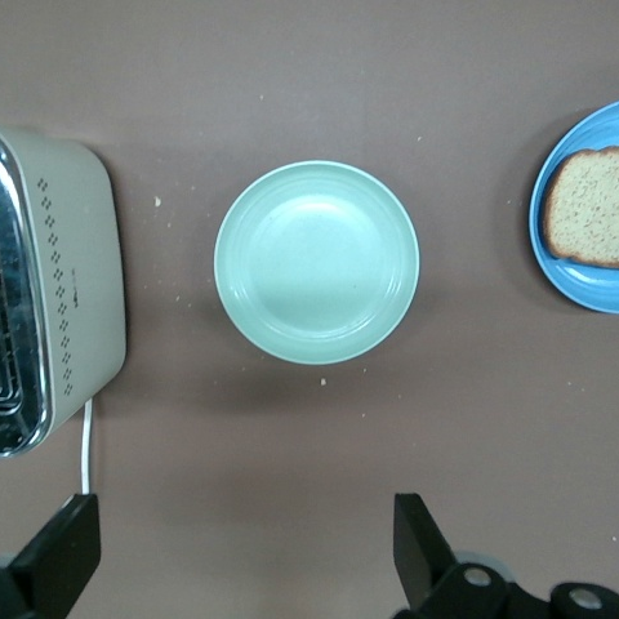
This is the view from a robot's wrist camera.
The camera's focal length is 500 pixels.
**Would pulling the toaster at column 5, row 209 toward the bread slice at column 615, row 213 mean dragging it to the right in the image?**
yes

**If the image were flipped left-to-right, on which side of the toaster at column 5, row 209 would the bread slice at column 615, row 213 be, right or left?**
left

